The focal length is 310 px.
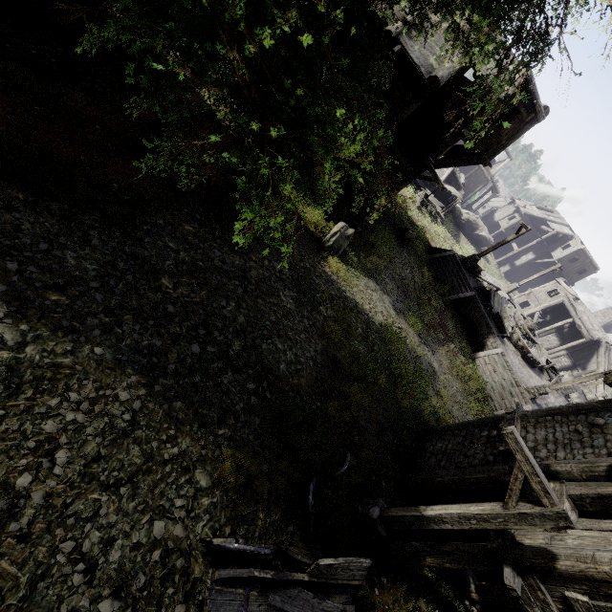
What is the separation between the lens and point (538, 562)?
5.49 meters

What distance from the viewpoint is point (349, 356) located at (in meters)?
10.7

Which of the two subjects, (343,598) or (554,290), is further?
(554,290)

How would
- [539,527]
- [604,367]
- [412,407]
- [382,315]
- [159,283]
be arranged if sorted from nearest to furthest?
[539,527]
[159,283]
[412,407]
[382,315]
[604,367]

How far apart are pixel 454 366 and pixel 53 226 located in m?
18.7

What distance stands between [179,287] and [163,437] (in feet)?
11.3

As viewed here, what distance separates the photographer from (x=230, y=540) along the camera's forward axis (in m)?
4.40

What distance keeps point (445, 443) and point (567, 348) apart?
32.4 m

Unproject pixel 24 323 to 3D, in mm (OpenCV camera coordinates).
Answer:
(-4544, 285, 4938)

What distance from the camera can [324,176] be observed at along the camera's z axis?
310 centimetres

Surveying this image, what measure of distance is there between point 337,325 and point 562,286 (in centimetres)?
3391

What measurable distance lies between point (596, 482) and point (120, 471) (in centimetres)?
920

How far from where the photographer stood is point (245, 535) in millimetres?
5504

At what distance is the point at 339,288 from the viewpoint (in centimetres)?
1266

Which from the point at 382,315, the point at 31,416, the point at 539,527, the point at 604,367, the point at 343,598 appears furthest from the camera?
the point at 604,367

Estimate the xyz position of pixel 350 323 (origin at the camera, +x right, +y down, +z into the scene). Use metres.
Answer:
(1.72, 0.69, 11.86)

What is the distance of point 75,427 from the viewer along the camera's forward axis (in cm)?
465

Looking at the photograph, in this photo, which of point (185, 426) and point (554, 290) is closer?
point (185, 426)

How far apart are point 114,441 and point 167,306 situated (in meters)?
2.91

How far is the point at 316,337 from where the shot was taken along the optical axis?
10.1m

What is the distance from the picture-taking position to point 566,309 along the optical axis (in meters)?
31.8

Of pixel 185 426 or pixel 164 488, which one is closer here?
pixel 164 488

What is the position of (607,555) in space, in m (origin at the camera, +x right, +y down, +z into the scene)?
(4.90, 4.04, 4.96)
